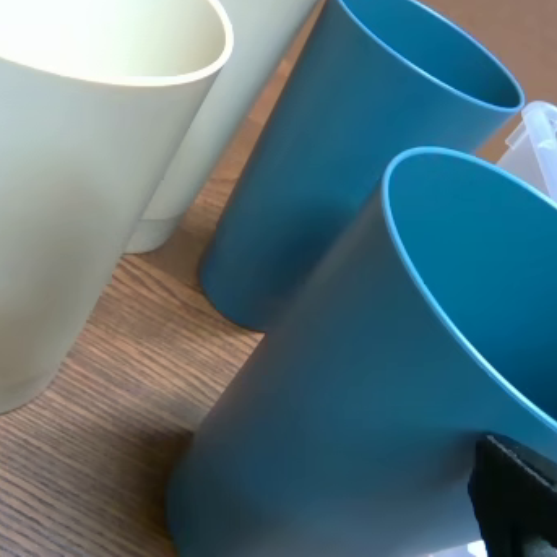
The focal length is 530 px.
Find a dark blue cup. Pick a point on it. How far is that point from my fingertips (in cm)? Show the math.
Where the fingertips would meet: at (213, 453), depth ≈ 9.5 cm
Dark blue cup: at (398, 86), depth ≈ 18.9 cm
Ahead = object depth − fingertip depth = 18.9 − 9.5 = 9.4 cm
Right of the fingertips ≈ 6.6 cm
Down from the fingertips ≈ -9.9 cm
Distance = √(ahead² + right² + down²) = √(9.4² + 6.6² + (-9.9)²) = 15.2 cm
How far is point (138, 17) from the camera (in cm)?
15.9
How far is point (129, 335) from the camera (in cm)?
26.6
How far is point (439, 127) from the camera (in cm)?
19.4
